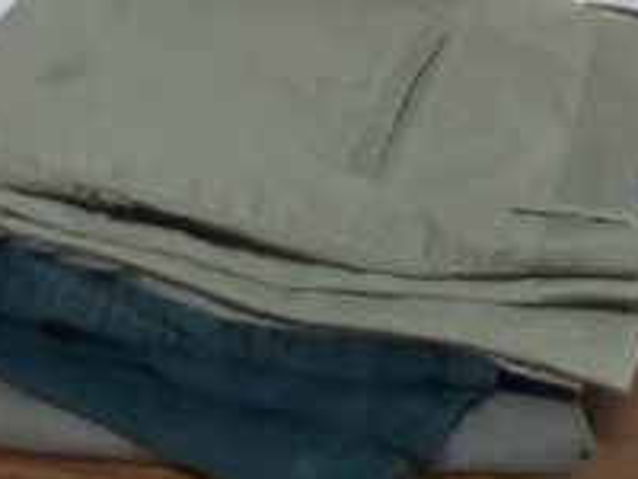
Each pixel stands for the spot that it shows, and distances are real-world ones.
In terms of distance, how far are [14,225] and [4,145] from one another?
27mm

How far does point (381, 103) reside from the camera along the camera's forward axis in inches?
17.12

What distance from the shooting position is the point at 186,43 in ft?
1.43

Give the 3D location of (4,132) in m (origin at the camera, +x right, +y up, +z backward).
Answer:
(-0.104, 0.036, -0.378)

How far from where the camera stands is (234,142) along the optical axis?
15.33 inches

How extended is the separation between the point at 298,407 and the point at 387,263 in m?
0.06

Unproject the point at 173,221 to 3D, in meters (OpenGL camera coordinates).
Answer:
(-0.048, 0.006, -0.370)

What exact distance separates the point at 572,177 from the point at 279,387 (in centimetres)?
15.0

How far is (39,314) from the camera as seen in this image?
1.215 feet

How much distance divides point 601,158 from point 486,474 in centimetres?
14.8

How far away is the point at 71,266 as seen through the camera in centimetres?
37.4

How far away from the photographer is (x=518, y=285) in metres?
0.35

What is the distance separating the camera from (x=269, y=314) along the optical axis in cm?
35.5

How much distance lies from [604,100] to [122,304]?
22.6 centimetres

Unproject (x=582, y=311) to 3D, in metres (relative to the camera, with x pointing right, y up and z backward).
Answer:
(0.091, -0.025, -0.347)

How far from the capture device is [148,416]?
0.34m

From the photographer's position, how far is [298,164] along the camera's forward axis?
0.38 m
